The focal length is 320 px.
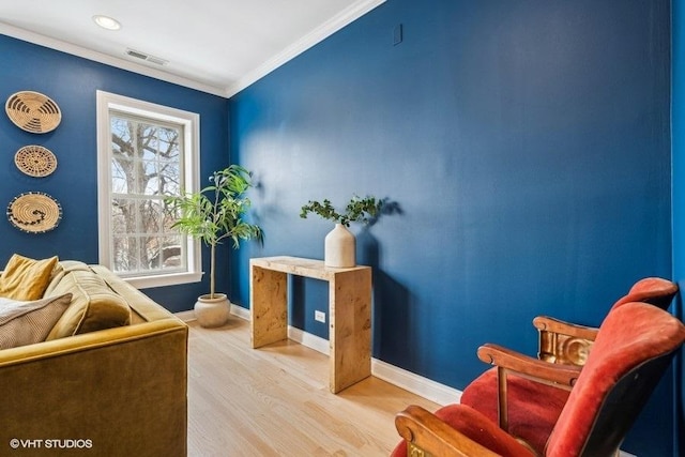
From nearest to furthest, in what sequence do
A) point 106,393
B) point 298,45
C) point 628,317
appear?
point 628,317, point 106,393, point 298,45

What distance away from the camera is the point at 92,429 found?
108cm

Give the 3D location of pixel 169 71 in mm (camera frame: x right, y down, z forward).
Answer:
(-1833, -1669, 3396)

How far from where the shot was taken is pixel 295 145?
3.01 meters

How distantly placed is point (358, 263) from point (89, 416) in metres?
1.74

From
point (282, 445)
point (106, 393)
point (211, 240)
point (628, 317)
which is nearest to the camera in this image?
point (628, 317)

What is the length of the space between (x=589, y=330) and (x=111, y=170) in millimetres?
3983

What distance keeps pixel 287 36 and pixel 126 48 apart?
151 cm

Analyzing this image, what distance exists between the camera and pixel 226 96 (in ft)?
12.9

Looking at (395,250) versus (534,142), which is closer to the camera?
(534,142)

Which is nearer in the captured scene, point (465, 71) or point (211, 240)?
point (465, 71)

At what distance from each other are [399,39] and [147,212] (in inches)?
121

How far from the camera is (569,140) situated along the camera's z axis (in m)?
1.52

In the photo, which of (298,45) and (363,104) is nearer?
(363,104)

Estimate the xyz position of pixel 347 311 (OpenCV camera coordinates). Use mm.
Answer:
(32, 561, 2152)

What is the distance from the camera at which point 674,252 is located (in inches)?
48.9

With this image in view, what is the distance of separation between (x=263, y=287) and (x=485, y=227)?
1955 mm

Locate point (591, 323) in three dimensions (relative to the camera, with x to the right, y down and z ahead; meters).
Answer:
(1.14, 0.44, 1.47)

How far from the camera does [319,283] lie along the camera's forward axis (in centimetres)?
282

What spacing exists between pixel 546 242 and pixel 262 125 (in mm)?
2839

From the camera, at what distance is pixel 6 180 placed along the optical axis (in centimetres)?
263

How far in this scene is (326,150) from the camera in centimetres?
271

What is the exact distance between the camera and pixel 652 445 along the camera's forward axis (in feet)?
4.37
